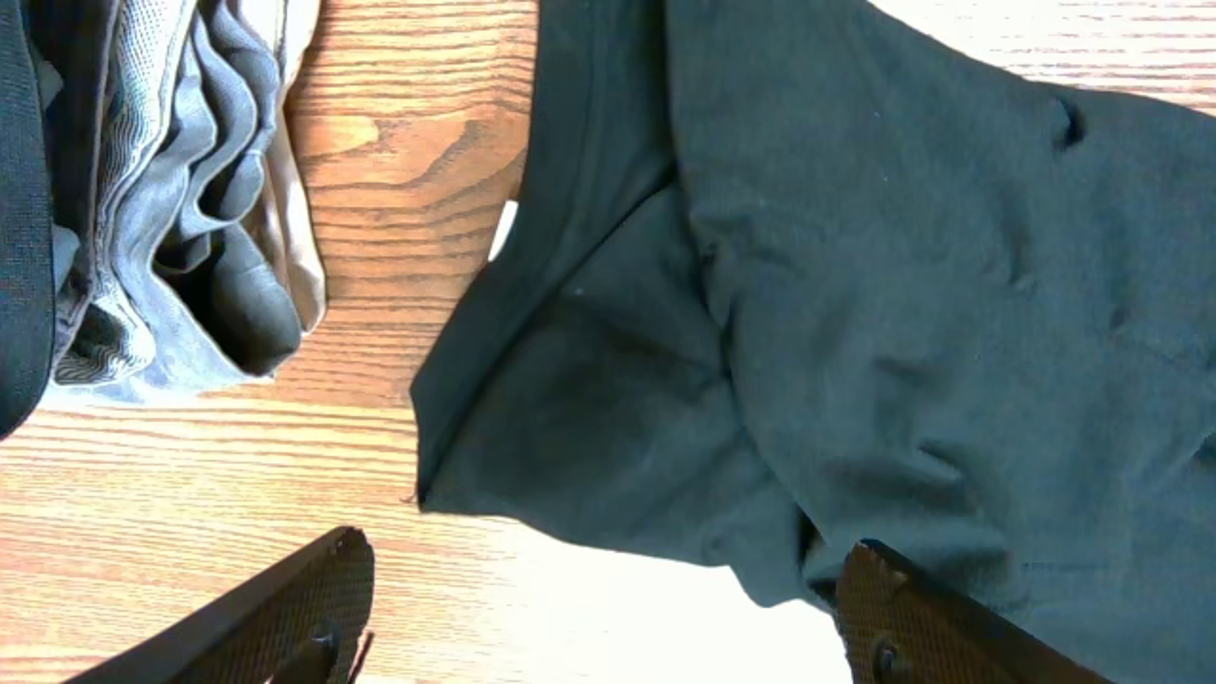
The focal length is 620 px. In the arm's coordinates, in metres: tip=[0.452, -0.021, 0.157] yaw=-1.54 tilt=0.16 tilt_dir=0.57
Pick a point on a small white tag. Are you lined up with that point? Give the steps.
Small white tag: pixel (506, 232)
Spot straight below the gripper: (641, 312)
Gap right in the image ≈ -0.054 m
Gap up in the image ≈ 0.027 m
Image right, in the arm's axes = (cos(yaw), sin(yaw)) = (cos(-1.54), sin(-1.54)) = (0.031, -1.000)
Image up, in the arm's axes = (-sin(yaw), cos(yaw)) = (1.000, 0.031)
Move = gap right * image right + gap up * image up = -0.054 * (0.031, -1.000) + 0.027 * (1.000, 0.031) = (0.025, 0.055) m
Goal = tip + move = (0.452, -0.021) + (0.025, 0.055) = (0.477, 0.034) m
Length of the move = sqrt(0.025^2 + 0.055^2) = 0.060 m
Lined up (within 0.02 m)? 0.060 >= 0.02, so no
